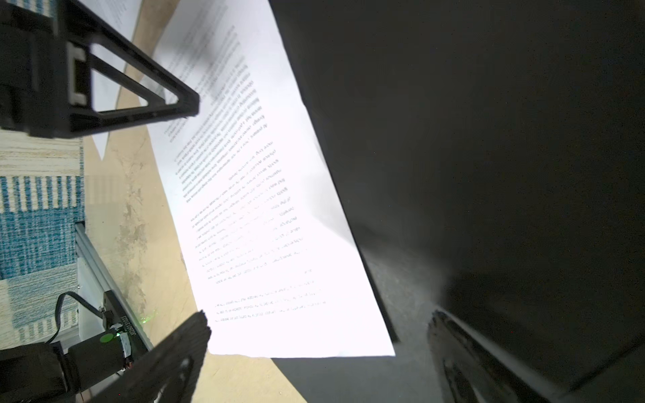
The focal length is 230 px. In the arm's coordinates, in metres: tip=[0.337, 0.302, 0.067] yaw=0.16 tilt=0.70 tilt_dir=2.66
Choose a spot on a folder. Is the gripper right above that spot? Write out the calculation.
Folder: at (489, 140)
Where the gripper would land: (359, 286)
Offset right in the image: about 0.057 m
Offset up in the image: about 0.072 m
Image right, in the arm's axes = (cos(yaw), sin(yaw)) = (cos(0.16), sin(0.16)) = (0.987, 0.159)
Image up, in the arm's axes = (-sin(yaw), cos(yaw)) = (-0.159, 0.987)
Move = offset right * image right + offset up * image up = 0.057 * (0.987, 0.159) + 0.072 * (-0.159, 0.987) = (0.045, 0.080) m
Goal = tip + move = (0.337, 0.302) + (0.045, 0.080) = (0.382, 0.382) m
Length of the move = sqrt(0.045^2 + 0.080^2) = 0.092 m
Lined up (within 0.02 m)? 0.092 >= 0.02, so no
